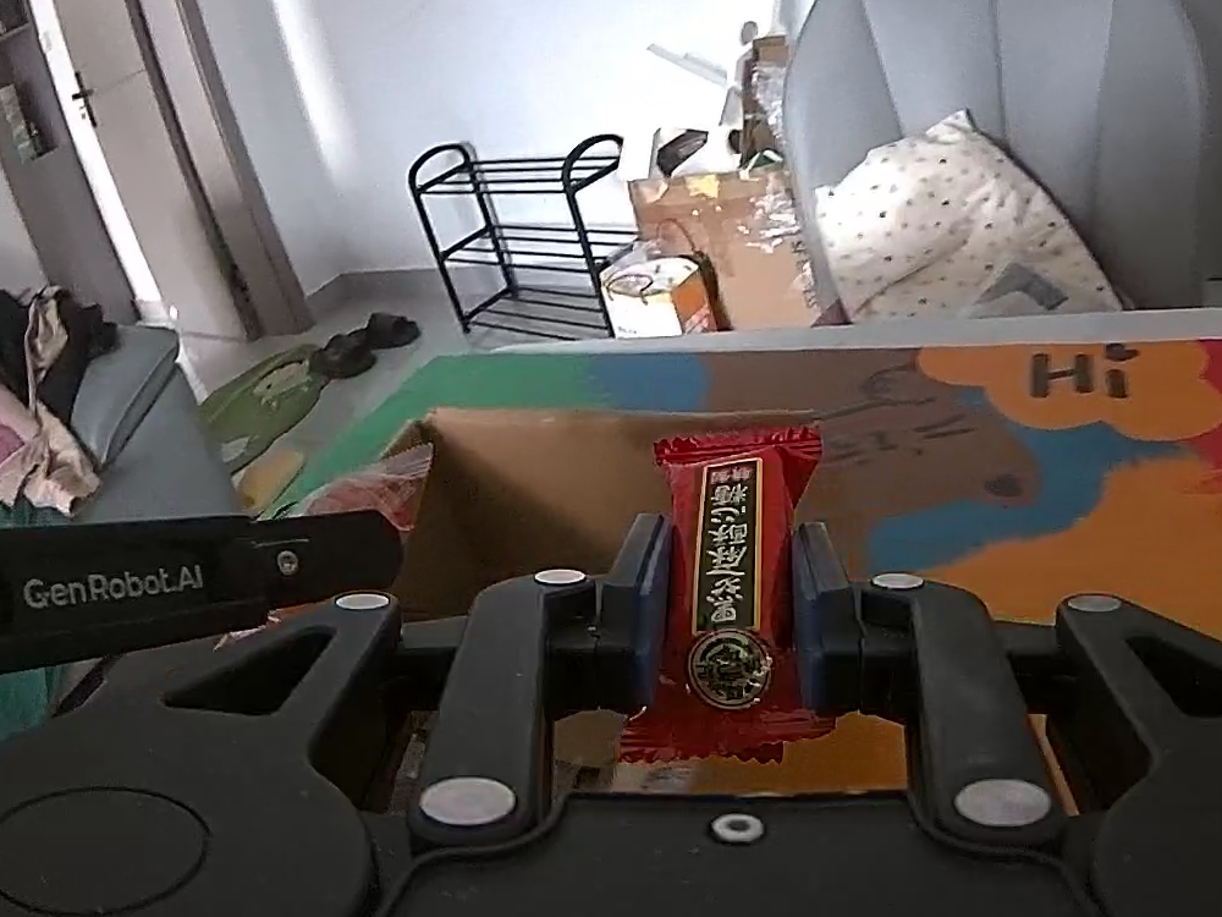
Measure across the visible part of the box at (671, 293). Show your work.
Real span ≈ 22.6 cm
Opposite edges: (603, 302), (709, 289)
Span in the image = √((709 − 603)² + (302 − 289)²) = 107 px
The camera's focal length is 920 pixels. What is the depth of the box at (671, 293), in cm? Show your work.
Distance from the camera = focal length × real span / span in the image = 920 × 22.6 / 107 = 194.3 cm
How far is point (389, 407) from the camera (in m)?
0.58
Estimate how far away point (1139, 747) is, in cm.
6.3
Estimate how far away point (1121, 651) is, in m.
0.08
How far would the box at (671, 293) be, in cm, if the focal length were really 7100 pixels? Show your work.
Distance from the camera = focal length × real span / span in the image = 7100 × 22.6 / 107 = 1499.6 cm
